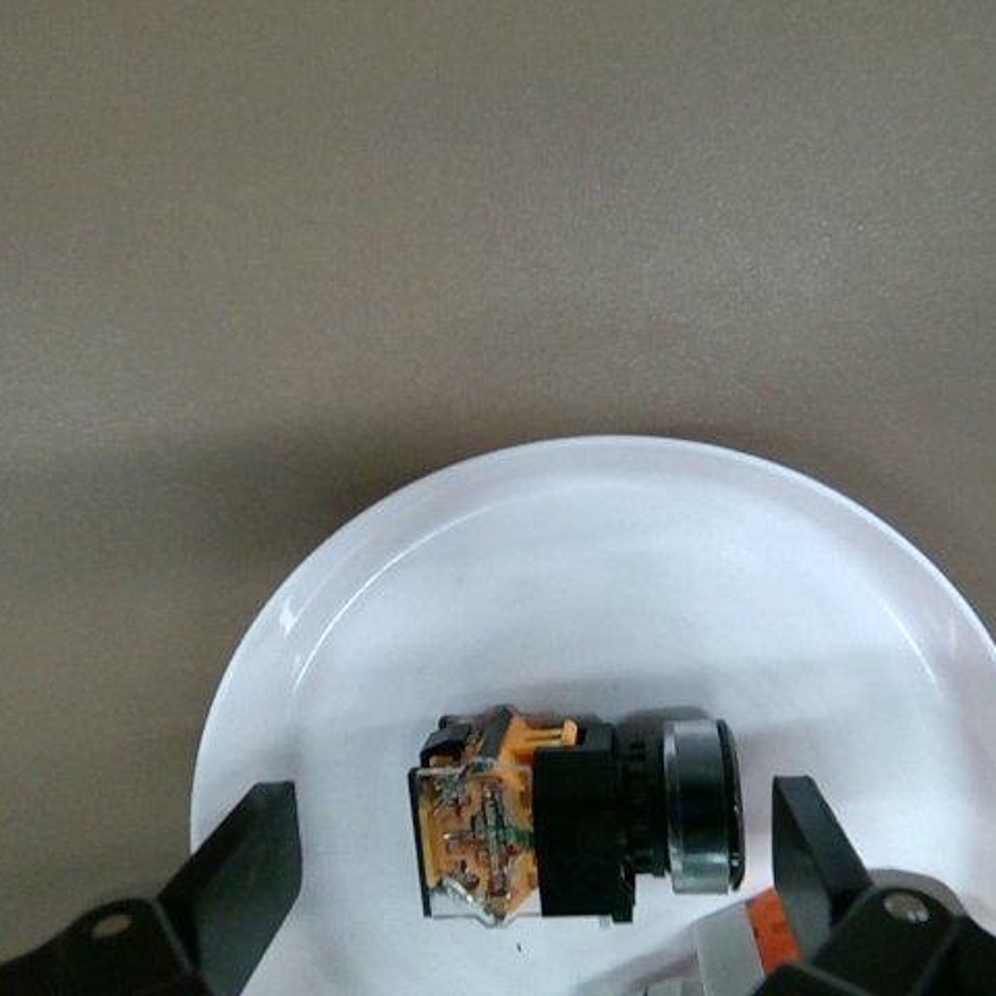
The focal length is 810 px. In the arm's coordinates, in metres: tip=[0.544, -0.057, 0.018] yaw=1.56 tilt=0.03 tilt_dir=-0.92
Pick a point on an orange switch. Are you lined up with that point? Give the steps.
Orange switch: at (573, 818)
Going straight down, the gripper lands at: (535, 788)
Error right in the image ≈ 0.008 m
Error up in the image ≈ -0.005 m
Image right, in the arm's axes = (cos(yaw), sin(yaw)) = (cos(1.56), sin(1.56)) = (0.011, 1.000)
Image up, in the arm's axes = (-sin(yaw), cos(yaw)) = (-1.000, 0.011)
Move = error right × image right + error up × image up = 0.008 × (0.011, 1.000) + (-0.005) × (-1.000, 0.011) = (0.005, 0.008) m
Target = tip + move = (0.544, -0.057) + (0.005, 0.008) = (0.549, -0.049) m
Distance to move = √(0.005² + 0.008²) = 0.009 m
Lined up (within 0.02 m)? 0.009 < 0.02, so yes
